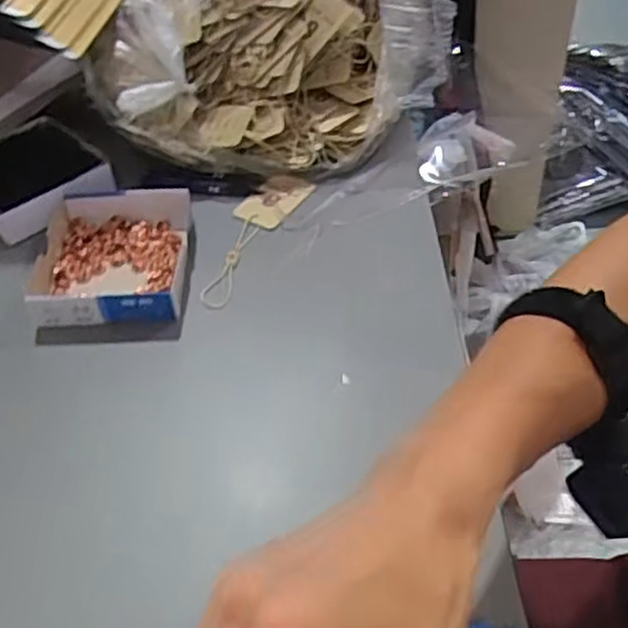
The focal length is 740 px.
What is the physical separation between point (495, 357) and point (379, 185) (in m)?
0.298

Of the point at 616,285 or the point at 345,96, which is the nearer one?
the point at 616,285

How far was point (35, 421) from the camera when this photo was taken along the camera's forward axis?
0.475 m

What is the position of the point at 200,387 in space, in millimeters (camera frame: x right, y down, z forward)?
(-75, 48, 496)

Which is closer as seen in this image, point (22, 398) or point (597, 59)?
point (22, 398)

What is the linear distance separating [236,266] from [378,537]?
1.024 ft

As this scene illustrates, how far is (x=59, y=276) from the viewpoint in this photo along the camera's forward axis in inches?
21.07

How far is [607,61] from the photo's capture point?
1626mm

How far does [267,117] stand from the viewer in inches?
23.07

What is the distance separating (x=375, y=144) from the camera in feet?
1.979

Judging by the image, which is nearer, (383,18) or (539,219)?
(383,18)

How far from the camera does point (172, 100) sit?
1.878 feet

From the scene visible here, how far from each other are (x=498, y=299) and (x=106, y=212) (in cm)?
75.6

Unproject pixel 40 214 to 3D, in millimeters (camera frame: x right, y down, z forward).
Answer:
(-205, -75, 555)

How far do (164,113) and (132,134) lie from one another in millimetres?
30

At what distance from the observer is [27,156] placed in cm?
60.3

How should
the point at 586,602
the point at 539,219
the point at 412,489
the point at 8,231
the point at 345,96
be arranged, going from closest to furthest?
the point at 412,489, the point at 586,602, the point at 8,231, the point at 345,96, the point at 539,219

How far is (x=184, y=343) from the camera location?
0.496 meters

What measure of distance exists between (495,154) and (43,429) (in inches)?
26.18

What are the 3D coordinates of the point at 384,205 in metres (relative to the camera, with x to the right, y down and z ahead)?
(0.056, -0.086, 0.583)

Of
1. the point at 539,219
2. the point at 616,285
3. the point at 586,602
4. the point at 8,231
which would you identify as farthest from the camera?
the point at 539,219

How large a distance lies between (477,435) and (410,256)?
281 mm

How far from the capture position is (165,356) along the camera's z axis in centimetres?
49.2
